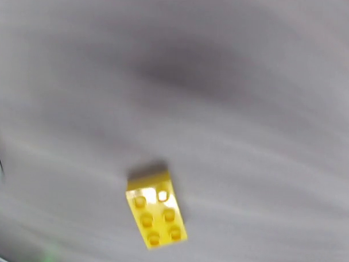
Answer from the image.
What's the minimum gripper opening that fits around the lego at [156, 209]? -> Roughly 3.1 centimeters.
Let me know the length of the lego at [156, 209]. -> Roughly 5.1 centimeters.
